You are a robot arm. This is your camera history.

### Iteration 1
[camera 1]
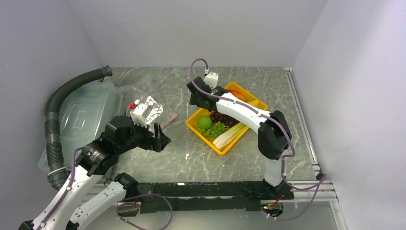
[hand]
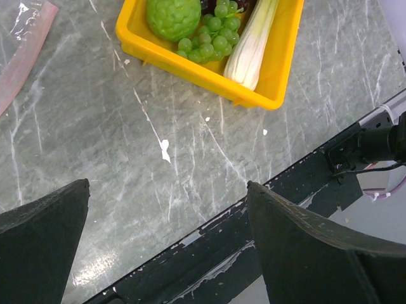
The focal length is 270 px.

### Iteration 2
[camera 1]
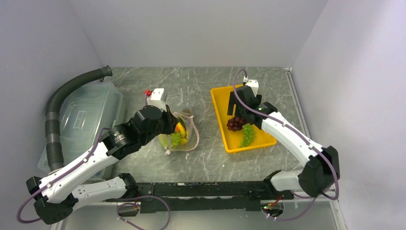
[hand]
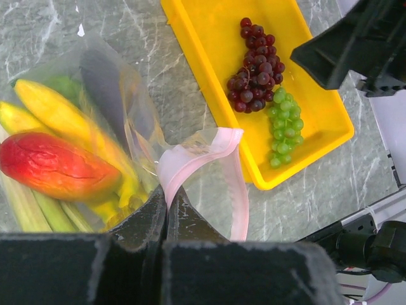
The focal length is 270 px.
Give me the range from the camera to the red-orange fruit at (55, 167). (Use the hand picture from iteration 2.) 23.6cm
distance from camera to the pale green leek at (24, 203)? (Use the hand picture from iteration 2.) 26.8cm
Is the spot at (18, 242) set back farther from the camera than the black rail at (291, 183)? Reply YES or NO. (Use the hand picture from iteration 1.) NO
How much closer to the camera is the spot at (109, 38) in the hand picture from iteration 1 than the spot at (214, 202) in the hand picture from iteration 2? 8.2cm
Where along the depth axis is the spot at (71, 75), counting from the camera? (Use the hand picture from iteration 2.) 36.0cm
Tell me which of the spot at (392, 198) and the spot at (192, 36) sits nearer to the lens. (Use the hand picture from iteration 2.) the spot at (192, 36)
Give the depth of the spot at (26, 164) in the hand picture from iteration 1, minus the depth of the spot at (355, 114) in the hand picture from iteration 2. -33.1cm
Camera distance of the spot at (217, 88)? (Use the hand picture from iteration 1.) 39.8cm
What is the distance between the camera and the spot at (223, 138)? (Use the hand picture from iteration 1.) 42.7cm
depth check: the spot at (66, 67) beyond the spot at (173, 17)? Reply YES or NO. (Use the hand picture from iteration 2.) NO
